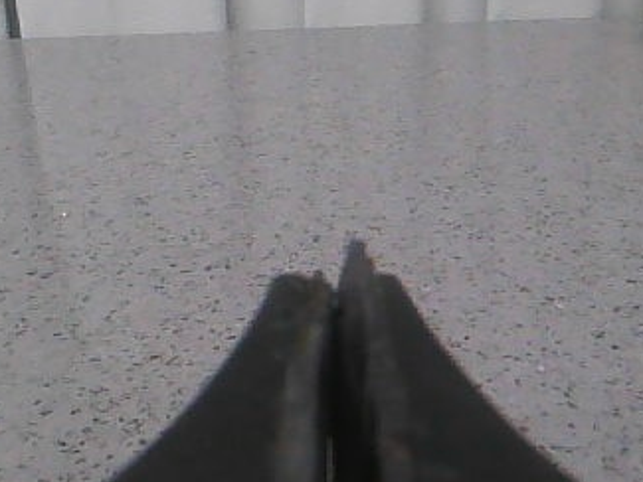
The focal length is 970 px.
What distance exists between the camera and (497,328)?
31.5 cm

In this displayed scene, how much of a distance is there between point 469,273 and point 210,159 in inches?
6.53

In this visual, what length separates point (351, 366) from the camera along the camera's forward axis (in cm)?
10.4

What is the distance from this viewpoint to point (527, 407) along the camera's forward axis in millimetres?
278

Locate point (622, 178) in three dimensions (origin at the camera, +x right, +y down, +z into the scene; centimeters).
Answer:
(13.0, -2.7, 41.8)

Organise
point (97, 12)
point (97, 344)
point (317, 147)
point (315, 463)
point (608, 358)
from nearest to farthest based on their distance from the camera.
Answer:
point (315, 463) → point (608, 358) → point (97, 344) → point (317, 147) → point (97, 12)

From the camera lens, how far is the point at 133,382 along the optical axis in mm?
300

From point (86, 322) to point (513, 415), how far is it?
14.5 centimetres

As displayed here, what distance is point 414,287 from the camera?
13.48 inches

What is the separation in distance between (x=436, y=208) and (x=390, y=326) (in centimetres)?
30.1

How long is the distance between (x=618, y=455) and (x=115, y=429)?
135mm

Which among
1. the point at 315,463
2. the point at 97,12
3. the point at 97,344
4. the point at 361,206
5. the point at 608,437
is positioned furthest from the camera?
the point at 97,12

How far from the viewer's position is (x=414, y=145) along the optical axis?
0.468 m

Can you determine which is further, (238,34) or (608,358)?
(238,34)

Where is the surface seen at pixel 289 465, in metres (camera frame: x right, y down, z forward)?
(-0.002, 0.017, 0.077)

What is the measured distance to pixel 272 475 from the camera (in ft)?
0.248

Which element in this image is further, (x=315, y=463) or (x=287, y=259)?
(x=287, y=259)

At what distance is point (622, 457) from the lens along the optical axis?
0.258 meters

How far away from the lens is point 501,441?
0.272 feet

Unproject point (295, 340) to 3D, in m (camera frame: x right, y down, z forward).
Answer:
(-0.003, 0.010, 0.102)

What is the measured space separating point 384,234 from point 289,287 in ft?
0.872

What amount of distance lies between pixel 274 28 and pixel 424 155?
11.31 inches

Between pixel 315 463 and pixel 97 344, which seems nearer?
pixel 315 463
